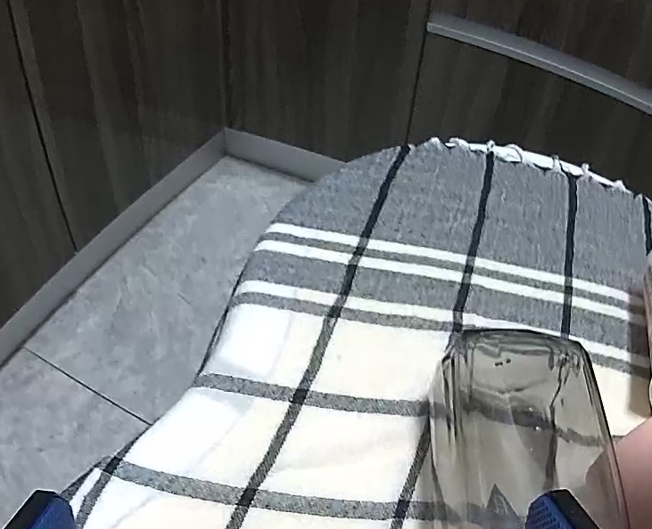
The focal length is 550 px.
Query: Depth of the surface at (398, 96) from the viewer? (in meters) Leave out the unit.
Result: 0.923
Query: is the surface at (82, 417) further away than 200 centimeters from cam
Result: no
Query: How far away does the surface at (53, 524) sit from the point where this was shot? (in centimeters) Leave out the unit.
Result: 8.7
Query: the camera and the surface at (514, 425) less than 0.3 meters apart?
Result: yes
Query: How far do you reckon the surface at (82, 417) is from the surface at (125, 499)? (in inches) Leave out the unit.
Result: 25.0
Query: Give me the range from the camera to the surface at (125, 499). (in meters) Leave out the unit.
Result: 0.196
